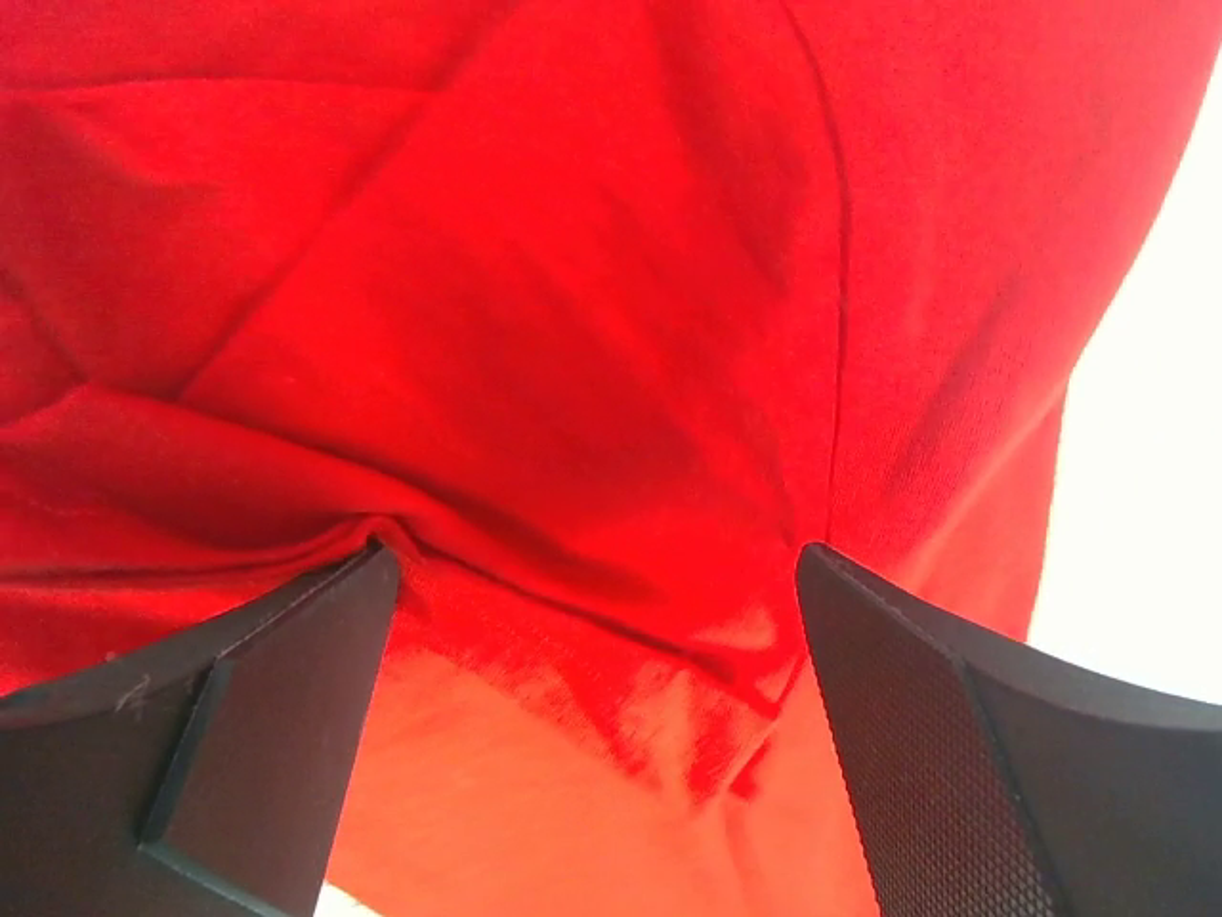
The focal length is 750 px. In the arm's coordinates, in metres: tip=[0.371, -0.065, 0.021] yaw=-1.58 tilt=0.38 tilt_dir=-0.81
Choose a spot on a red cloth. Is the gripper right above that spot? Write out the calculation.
Red cloth: pixel (604, 304)
Spot straight below the gripper: (589, 556)
Error right in the image: about 0.005 m
Error up in the image: about 0.049 m
Image right, in the arm's axes = (cos(yaw), sin(yaw)) = (cos(-1.58), sin(-1.58)) = (-0.009, -1.000)
Image up, in the arm's axes = (-sin(yaw), cos(yaw)) = (1.000, -0.009)
Move = error right * image right + error up * image up = 0.005 * (-0.009, -1.000) + 0.049 * (1.000, -0.009) = (0.049, -0.005) m
Goal = tip + move = (0.371, -0.065) + (0.049, -0.005) = (0.420, -0.070) m
Length of the move = sqrt(0.049^2 + (-0.005)^2) = 0.049 m
Lined up (within 0.02 m)? 0.049 >= 0.02, so no
